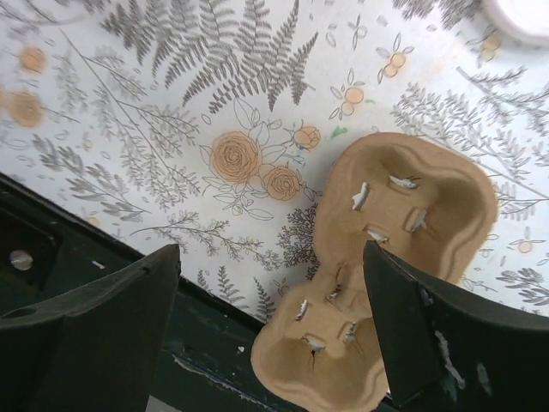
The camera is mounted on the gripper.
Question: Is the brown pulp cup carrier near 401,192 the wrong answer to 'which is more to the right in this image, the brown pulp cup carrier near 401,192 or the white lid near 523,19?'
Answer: yes

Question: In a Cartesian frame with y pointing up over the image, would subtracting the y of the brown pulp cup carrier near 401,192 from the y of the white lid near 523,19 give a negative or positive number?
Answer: positive

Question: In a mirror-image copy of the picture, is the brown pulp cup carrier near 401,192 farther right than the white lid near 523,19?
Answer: yes

